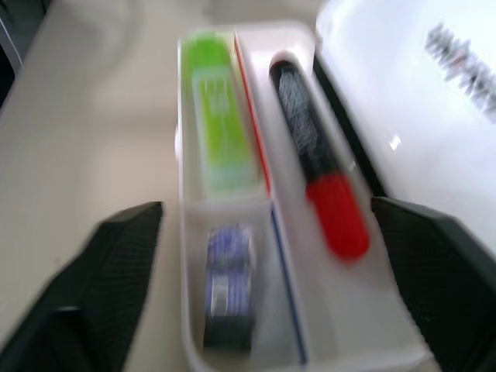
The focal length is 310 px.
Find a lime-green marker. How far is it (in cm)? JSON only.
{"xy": [228, 159], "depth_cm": 14.9}
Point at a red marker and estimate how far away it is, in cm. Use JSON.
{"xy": [329, 193], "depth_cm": 13.1}
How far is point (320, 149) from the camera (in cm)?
14.4
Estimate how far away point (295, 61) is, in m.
0.188
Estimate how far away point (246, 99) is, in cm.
17.6
